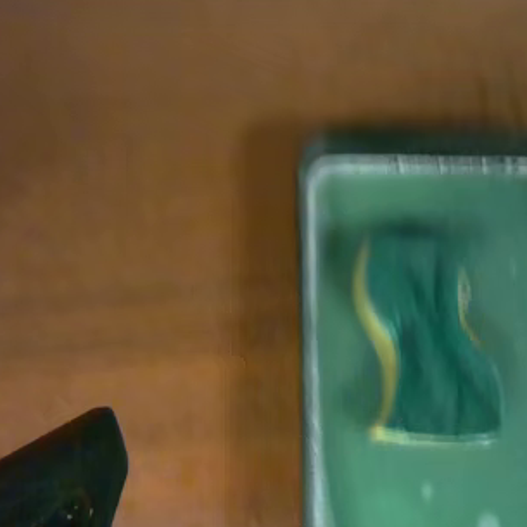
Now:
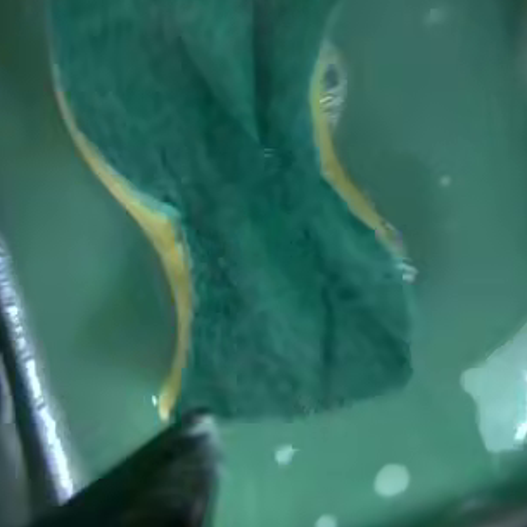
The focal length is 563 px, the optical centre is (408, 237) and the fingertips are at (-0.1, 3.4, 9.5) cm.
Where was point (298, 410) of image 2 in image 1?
[443, 429]
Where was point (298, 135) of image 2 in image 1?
[450, 307]
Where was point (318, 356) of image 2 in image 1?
[455, 406]
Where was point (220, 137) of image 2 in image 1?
[420, 304]
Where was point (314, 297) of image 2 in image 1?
[456, 382]
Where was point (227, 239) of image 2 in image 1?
[418, 344]
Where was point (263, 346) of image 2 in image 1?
[429, 397]
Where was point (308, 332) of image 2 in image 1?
[452, 399]
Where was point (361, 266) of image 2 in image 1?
[480, 371]
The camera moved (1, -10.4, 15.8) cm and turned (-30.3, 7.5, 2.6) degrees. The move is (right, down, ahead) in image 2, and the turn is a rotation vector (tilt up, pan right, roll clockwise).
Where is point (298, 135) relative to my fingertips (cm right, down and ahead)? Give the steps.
In image 1: (450, 307)
Lens distortion: small
With the camera's turn undone = (450, 307) rotated by (30.3, -7.5, -2.6) degrees = (371, -5)
Disparity in y = -5 − 135 = -140 px
Pixels from centre = -5 − 237 = -242 px
Depth = (focal length × move down − pixels from centre × move ahead) ÷ disparity = (563 × (-10.4) − (-242) × 15.8) ÷ (-140) = (-5855.2 − (-3823.6)) ÷ (-140) = -2031.6 ÷ (-140) = 14.5 cm
Right of the camera = (x − centre x) × depth ÷ focal length = (298 − 408) × 14.5 ÷ 563 = -2.8 cm
Down from the camera = (y − centre y) × depth ÷ focal length = (135 − 237) × 14.5 ÷ 563 = -2.6 cm
Offset = (right, down, depth) − fingertips = (-2.8, -2.6, 14.5) − (-0.1, 3.4, 9.5) = (-2.7, -6.0, 5.0) cm
Between the fingers? no
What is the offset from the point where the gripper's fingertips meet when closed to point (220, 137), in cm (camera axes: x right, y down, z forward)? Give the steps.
In image 1: (420, 304)
Lens distortion: small
With the camera's turn undone = (420, 304) rotated by (30.3, -7.5, -2.6) degrees = (338, -8)
Disparity in y = -8 − 137 = -145 px
Pixels from centre = -8 − 237 = -245 px
Depth = (focal length × move down − pixels from centre × move ahead) ÷ disparity = (563 × (-10.4) − (-245) × 15.8) ÷ (-145) = (-5855.2 − (-3871)) ÷ (-145) = -1984.2 ÷ (-145) = 13.7 cm
Right of the camera = (x − centre x) × depth ÷ focal length = (220 − 408) × 13.7 ÷ 563 = -4.6 cm
Down from the camera = (y − centre y) × depth ÷ focal length = (137 − 237) × 13.7 ÷ 563 = -2.4 cm
Offset = (right, down, depth) − fingertips = (-4.6, -2.4, 13.7) − (-0.1, 3.4, 9.5) = (-4.5, -5.8, 4.2) cm
Between the fingers? no
